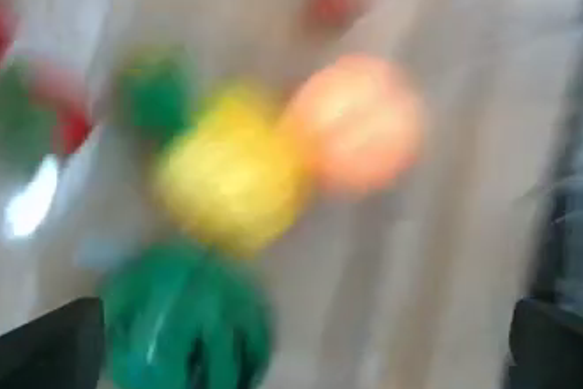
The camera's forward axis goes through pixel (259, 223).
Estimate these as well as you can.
Roughly where is the yellow toy pineapple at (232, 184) relative to the camera, in centimetres? Use x right, y down, z forward for the axes and give x, y, z.
(-0.9, -1.3, 19.7)
Where is the small toy watermelon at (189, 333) located with respect to the camera? Answer as x, y, z in centimetres, with axes x right, y down, z forward.
(-2.3, 3.6, 18.7)
The camera defines the axes x right, y down, z forward. What's the position of the orange pumpkin relative to it in centimetres?
(3.6, -4.2, 21.5)
